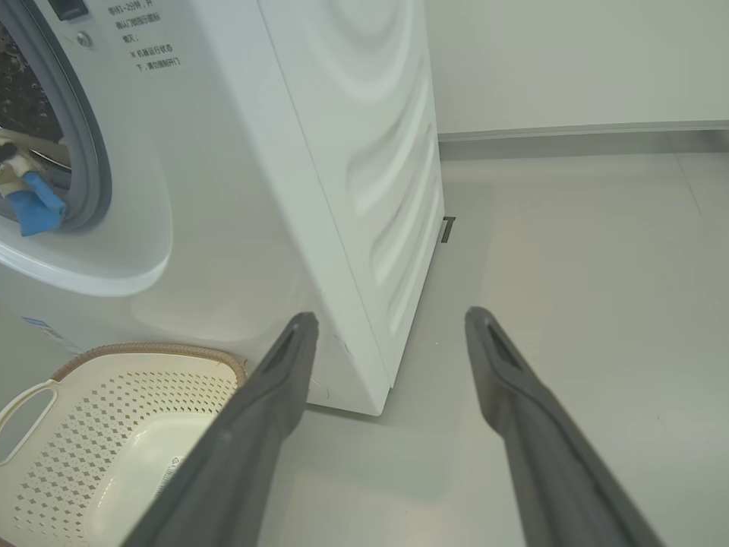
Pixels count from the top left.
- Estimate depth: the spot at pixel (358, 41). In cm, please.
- 32.5 cm
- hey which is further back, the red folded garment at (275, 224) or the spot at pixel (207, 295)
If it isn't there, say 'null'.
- null
